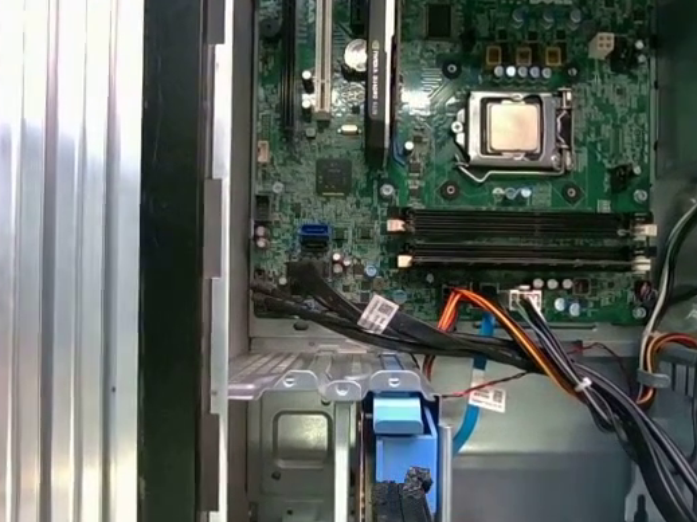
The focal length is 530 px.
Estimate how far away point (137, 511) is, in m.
0.166
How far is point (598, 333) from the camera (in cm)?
33.7
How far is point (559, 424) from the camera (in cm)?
34.7
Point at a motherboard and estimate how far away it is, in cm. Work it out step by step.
Location: (454, 116)
Opposite edges: (255, 146), (652, 146)
Span in pixels = 652 − 255 = 397 px
True span ≈ 24.5 cm
Depth = focal length × true span ÷ span in pixels = 530 × 24.5 ÷ 397 = 32.7 cm
